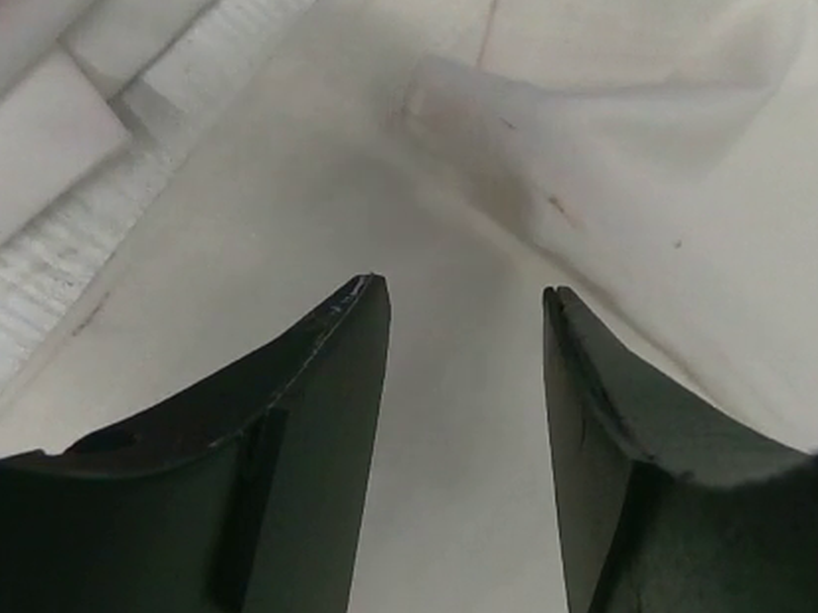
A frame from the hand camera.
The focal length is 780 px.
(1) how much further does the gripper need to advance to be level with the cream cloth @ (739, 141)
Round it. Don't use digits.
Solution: six centimetres
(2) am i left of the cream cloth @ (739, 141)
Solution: yes
